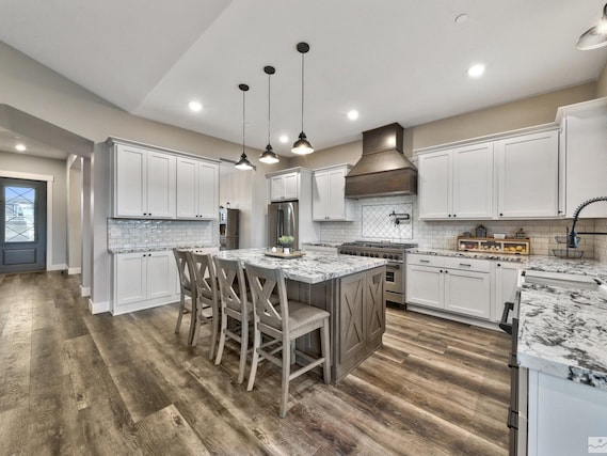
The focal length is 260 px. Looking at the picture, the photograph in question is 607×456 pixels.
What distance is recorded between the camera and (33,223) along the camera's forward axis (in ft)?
22.2

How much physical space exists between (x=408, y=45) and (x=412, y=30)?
170mm

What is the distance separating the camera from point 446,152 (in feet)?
11.7

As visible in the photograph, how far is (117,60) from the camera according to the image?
297 centimetres

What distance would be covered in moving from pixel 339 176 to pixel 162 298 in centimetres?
358

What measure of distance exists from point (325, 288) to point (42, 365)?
2.65 metres

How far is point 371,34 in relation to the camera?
90.3 inches

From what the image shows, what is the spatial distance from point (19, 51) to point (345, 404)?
499cm

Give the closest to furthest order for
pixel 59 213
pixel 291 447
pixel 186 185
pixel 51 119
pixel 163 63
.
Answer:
pixel 291 447
pixel 163 63
pixel 51 119
pixel 186 185
pixel 59 213

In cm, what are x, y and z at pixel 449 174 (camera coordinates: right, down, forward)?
(204, -74, 353)

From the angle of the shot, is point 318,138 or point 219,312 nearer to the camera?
point 219,312

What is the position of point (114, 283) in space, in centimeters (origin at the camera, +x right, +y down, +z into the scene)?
(-262, 77, 377)

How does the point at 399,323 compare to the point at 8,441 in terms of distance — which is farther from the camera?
the point at 399,323

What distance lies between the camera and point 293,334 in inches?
74.2

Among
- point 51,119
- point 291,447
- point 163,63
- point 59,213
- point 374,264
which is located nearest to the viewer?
point 291,447

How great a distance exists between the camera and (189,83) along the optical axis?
321 cm

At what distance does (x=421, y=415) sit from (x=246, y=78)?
358 centimetres

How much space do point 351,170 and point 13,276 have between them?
792 centimetres

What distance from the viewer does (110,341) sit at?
295 centimetres

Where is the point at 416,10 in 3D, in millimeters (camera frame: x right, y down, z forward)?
(896, -1714, 2013)

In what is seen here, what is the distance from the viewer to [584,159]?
2.48m

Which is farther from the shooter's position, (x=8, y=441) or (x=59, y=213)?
(x=59, y=213)

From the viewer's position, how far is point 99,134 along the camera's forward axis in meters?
3.86
